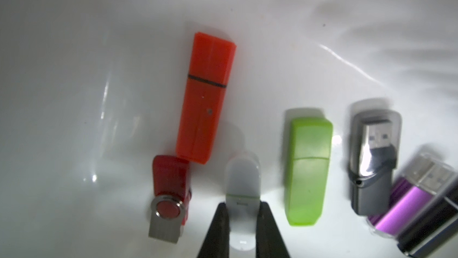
Wider than 4 centimeters? I mean the red usb flash drive near (213, 50).
[A] No
[B] Yes
[A]
For this image, determine the depth of the red usb flash drive near (213, 50).
[A] 7.4 centimeters
[B] 14.4 centimeters
[C] 1.9 centimeters
[D] 3.8 centimeters
[A]
What's the overall length of the red usb flash drive near (213, 50)?
[A] 5.5 centimeters
[B] 11.8 centimeters
[C] 2.5 centimeters
[D] 25.5 centimeters
[A]
How much distance separates the camera from the green flash drive near (311, 130)?
[A] 4.1 centimeters
[B] 8.5 centimeters
[C] 17.7 centimeters
[B]
